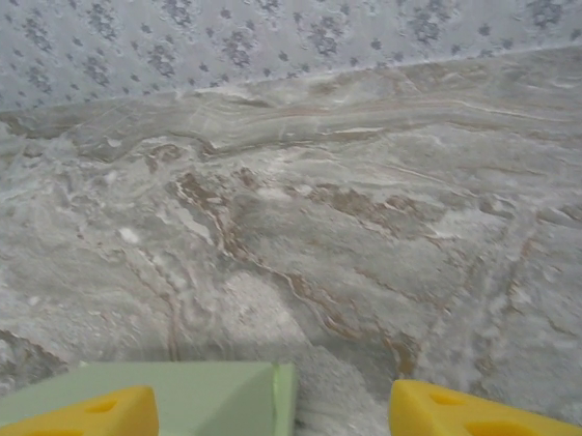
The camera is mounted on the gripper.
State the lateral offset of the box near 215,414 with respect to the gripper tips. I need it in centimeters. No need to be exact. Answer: 2 left
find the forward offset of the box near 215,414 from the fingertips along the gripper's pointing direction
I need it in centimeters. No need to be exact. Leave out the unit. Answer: 5
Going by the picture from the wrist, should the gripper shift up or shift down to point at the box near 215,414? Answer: down
